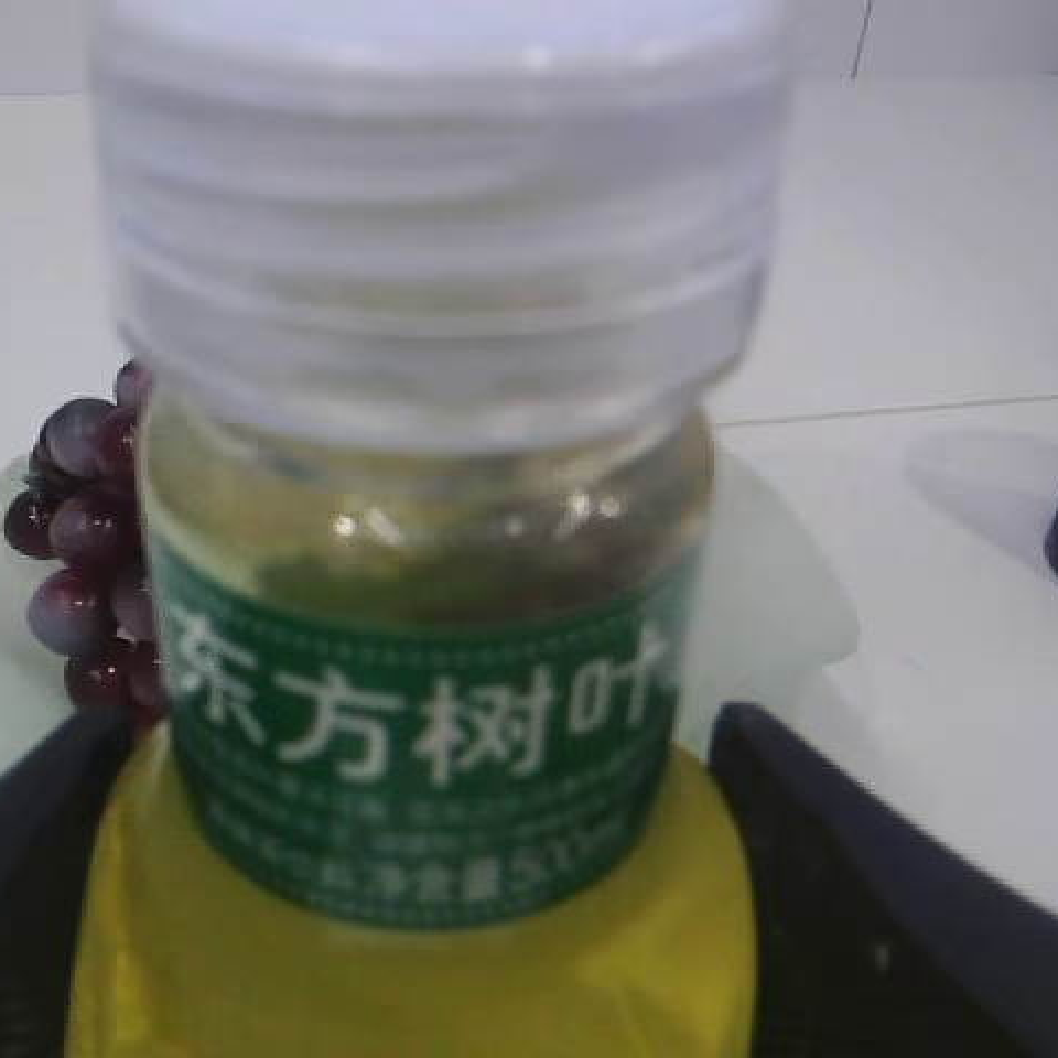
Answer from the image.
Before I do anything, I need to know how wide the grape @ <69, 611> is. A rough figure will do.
18 mm
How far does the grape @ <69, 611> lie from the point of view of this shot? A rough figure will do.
233 mm
